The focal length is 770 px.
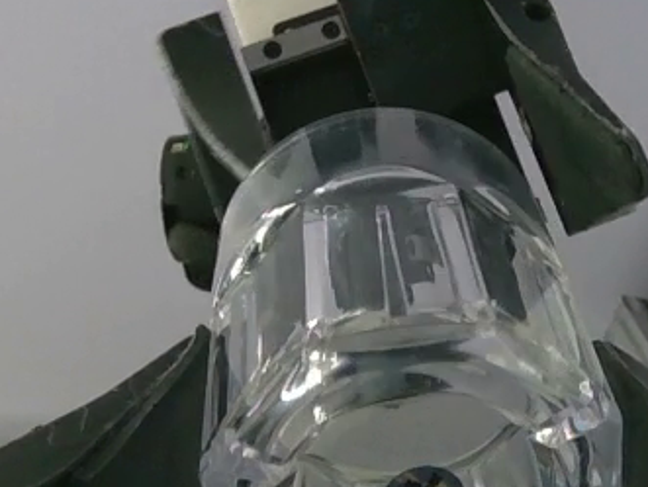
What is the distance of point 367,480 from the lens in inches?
4.95

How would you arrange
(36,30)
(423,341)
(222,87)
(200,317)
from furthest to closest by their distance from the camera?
(200,317) > (36,30) > (222,87) > (423,341)

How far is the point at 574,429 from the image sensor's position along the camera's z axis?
4.38 inches

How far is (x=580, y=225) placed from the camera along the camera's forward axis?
0.20 metres

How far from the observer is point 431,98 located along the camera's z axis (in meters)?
0.23

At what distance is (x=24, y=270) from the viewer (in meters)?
0.75

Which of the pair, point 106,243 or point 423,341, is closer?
point 423,341

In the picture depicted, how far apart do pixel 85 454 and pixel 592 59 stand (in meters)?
0.65

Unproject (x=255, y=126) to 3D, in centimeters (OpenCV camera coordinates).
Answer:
(-1.8, -3.1, 21.1)

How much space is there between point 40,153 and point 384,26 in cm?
52.4

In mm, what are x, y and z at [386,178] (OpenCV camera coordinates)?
(12, -12, 147)

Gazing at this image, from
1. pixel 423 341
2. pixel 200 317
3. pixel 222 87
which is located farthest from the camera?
pixel 200 317

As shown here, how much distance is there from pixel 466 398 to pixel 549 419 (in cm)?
1.3

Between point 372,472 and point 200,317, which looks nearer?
point 372,472

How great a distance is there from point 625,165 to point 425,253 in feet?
0.20

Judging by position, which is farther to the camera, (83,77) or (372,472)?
(83,77)

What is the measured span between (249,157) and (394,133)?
0.05 metres

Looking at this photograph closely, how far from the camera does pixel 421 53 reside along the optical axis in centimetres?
23.7

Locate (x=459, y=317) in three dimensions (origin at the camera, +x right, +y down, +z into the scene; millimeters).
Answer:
(20, 11, 113)

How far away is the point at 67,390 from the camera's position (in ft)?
2.72

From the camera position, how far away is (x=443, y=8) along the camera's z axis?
0.785 ft

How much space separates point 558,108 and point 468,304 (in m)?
0.09

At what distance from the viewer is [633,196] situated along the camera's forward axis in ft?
0.52
